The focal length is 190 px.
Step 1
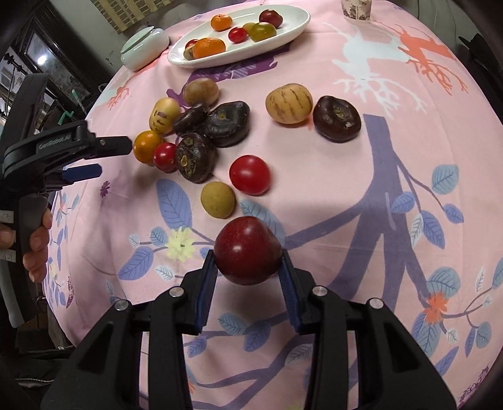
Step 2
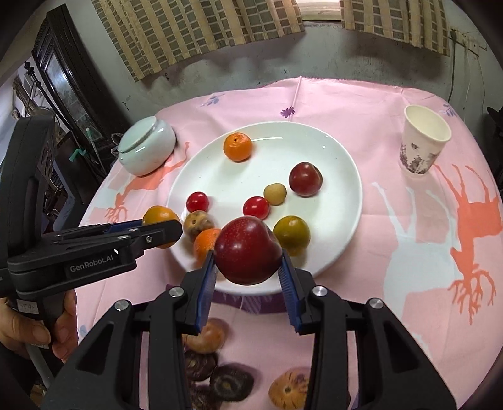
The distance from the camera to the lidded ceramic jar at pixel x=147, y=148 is 33.2 cm.
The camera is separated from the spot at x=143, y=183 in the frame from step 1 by 20.3 cm.
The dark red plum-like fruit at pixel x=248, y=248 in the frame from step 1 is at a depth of 9.9 cm.
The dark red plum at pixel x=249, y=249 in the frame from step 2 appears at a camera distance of 10.2 cm.
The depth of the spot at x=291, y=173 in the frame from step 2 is 22.3 cm.
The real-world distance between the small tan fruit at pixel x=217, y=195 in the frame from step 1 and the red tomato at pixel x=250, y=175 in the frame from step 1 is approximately 2.9 cm.
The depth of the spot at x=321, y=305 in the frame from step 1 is 6.6 cm.
